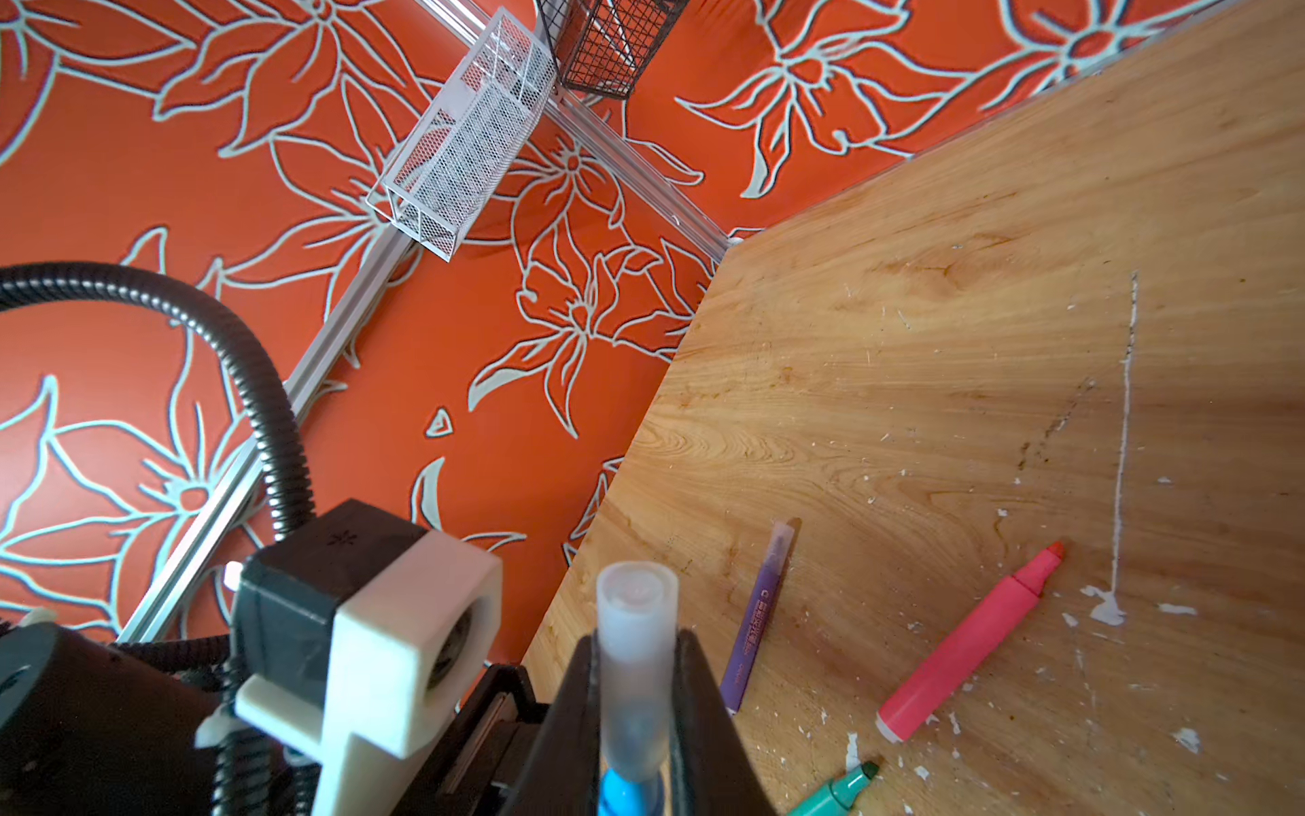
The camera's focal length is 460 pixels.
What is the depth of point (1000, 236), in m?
0.339
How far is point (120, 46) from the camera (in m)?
0.522
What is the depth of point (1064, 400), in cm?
25.1
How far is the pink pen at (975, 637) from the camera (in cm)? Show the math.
Actual size ≈ 12.3 cm
Edges: (883, 735), (1063, 545)
Size in pixels = √((1063 - 883)² + (735 - 545)²) = 262 px
Distance from the camera = focal length · actual size / size in pixels = 460 · 12.3 / 262 = 21.6 cm
